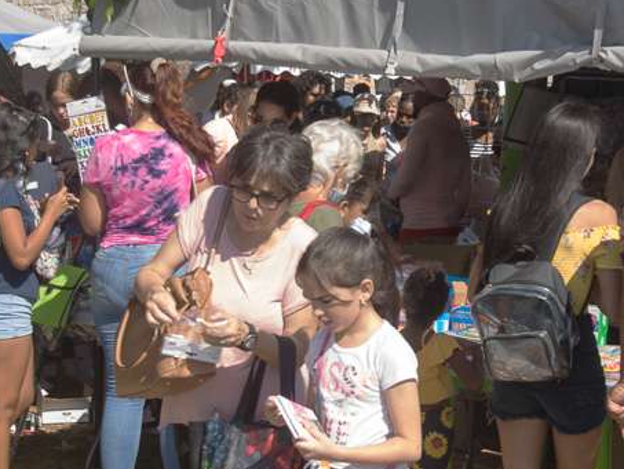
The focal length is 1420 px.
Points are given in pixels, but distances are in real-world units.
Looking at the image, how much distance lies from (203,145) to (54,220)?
66 centimetres

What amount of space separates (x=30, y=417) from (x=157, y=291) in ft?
10.3

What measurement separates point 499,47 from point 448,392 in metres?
1.38

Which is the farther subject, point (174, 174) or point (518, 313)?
point (174, 174)

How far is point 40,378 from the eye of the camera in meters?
6.68

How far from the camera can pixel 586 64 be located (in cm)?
514

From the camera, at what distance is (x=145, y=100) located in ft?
18.1

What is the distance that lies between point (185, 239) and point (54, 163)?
9.11 feet

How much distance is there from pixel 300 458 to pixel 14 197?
7.40ft

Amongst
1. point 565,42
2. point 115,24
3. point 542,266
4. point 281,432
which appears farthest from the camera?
point 115,24

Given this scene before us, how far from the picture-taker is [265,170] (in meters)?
3.72

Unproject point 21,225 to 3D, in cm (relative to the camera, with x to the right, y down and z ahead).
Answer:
(-112, -3, 546)

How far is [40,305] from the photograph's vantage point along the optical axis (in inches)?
250

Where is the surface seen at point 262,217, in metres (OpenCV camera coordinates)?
(-0.13, -0.05, 3.78)

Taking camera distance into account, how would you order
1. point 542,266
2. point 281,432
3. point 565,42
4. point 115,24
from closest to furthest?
point 281,432, point 542,266, point 565,42, point 115,24

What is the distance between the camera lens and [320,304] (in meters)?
3.52

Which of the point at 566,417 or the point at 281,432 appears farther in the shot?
the point at 566,417

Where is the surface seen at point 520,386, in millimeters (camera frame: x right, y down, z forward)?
(664, 487, 4565)

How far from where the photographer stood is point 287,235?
3897 millimetres

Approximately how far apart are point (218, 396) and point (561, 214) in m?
1.26

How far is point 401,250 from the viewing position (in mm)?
7183

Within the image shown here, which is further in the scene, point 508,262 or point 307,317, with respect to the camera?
point 508,262

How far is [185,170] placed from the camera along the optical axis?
547 cm
